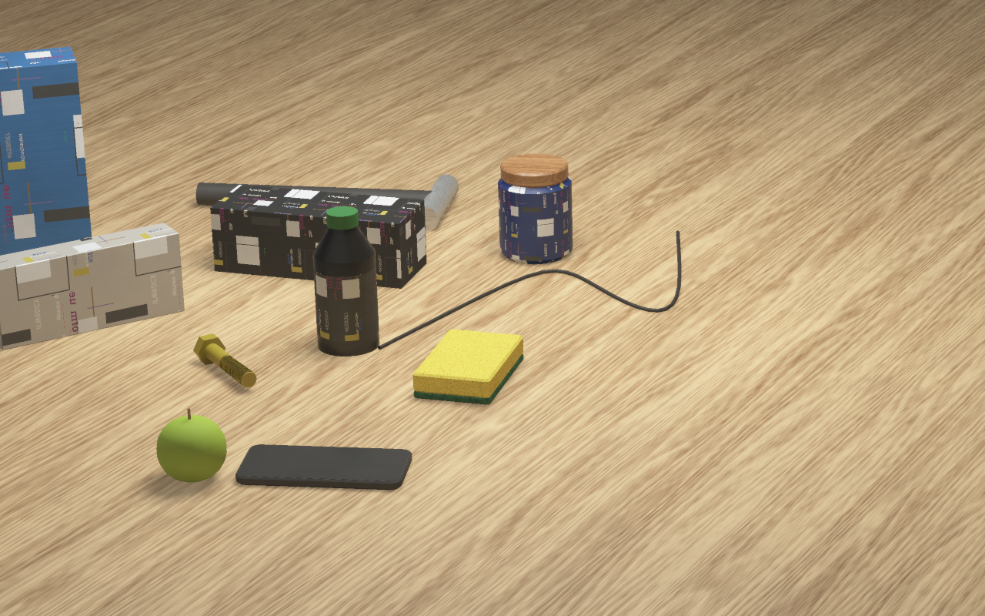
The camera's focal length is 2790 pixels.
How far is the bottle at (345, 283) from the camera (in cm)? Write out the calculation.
Real size ~ 14.3 cm
Edges: (341, 206), (349, 356)
Size in pixels = sqrt((349 - 341)**2 + (356 - 206)**2) = 150 px
Depth = focal length * real size / size in pixels = 2790 * 14.3 / 150 = 266.0 cm
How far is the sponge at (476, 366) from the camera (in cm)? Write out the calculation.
Real size ~ 8.7 cm
Edges: (422, 362), (514, 370)
Size in pixels = sqrt((514 - 422)**2 + (370 - 362)**2) = 92 px
Depth = focal length * real size / size in pixels = 2790 * 8.7 / 92 = 263.8 cm
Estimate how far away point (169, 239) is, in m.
2.739
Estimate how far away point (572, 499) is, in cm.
234.1
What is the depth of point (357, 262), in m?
2.619
